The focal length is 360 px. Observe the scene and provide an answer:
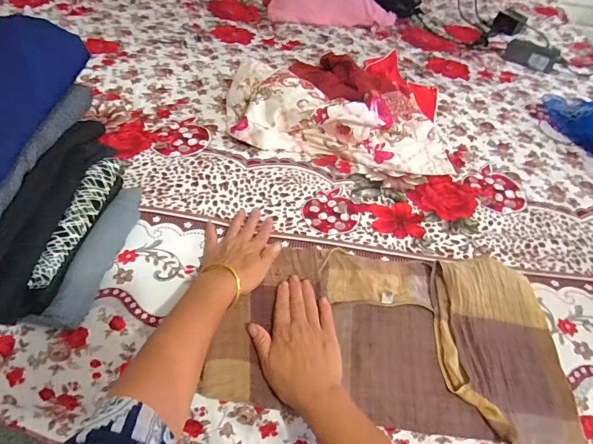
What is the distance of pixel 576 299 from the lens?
0.509 m

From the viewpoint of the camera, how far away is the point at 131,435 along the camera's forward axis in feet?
0.770

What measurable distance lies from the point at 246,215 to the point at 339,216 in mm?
147

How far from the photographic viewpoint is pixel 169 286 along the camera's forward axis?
0.452m

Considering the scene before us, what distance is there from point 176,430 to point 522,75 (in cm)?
108.7

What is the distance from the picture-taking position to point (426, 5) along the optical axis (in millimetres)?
1199

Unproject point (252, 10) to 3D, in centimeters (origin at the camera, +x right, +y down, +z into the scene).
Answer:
(-12.8, -60.5, 103.0)

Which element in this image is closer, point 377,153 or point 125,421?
point 125,421

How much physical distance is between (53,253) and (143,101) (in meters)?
0.424

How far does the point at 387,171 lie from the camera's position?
653 millimetres

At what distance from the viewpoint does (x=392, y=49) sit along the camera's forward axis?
94.9 centimetres

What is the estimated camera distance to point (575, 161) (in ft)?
2.425

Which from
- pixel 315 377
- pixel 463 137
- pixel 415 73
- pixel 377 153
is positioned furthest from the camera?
pixel 415 73

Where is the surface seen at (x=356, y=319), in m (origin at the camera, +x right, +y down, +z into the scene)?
(0.072, 0.120, 0.443)

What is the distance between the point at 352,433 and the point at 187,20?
1.005 metres

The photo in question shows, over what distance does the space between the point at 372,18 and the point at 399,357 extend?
3.088 ft

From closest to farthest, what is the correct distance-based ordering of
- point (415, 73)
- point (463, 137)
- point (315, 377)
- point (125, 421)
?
point (125, 421)
point (315, 377)
point (463, 137)
point (415, 73)

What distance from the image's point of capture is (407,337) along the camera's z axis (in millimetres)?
439

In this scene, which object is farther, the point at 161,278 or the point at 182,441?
the point at 161,278

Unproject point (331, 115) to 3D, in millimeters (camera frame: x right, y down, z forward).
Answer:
(59, -184, 625)

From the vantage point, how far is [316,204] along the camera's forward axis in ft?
1.897

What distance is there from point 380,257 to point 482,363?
0.179m

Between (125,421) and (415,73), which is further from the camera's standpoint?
(415,73)
